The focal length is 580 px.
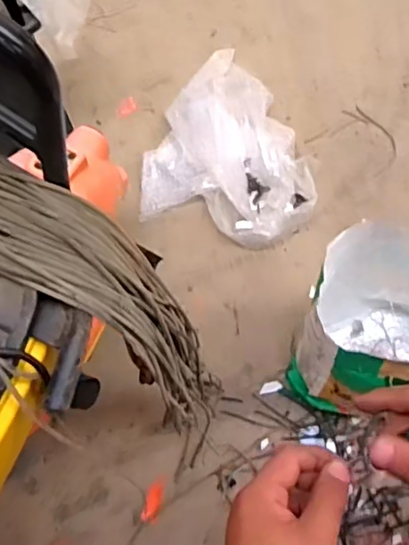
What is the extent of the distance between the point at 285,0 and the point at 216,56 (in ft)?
0.889

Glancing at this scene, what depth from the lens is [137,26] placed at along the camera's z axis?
142.7cm

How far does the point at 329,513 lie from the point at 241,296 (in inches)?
27.00

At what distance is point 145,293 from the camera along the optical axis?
1.653ft

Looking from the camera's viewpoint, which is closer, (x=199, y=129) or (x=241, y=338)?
(x=241, y=338)

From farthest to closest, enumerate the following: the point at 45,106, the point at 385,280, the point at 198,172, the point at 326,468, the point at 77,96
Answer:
the point at 77,96
the point at 198,172
the point at 385,280
the point at 326,468
the point at 45,106

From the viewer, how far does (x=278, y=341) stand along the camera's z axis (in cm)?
99.9

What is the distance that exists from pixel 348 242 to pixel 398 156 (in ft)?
1.504

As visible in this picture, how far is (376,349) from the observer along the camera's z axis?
3.083 ft

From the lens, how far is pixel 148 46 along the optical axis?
1384 mm

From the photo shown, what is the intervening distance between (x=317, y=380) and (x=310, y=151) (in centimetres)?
53.1

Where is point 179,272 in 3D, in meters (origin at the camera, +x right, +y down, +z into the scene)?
(-0.045, -0.001, 1.064)

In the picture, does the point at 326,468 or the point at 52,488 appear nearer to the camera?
the point at 326,468

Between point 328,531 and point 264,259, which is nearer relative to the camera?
point 328,531

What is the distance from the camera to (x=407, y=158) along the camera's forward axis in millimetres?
1147

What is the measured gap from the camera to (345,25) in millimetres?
1356

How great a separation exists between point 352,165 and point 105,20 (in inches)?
28.72

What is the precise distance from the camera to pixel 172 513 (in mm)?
876

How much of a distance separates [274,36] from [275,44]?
0.027m

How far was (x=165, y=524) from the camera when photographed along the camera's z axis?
0.870 metres

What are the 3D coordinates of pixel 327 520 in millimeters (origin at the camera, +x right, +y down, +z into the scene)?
(76, 153, 363)

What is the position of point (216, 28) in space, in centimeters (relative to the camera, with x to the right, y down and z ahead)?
(2.9, -60.0, 141.1)

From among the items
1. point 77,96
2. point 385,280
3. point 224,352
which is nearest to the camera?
point 385,280
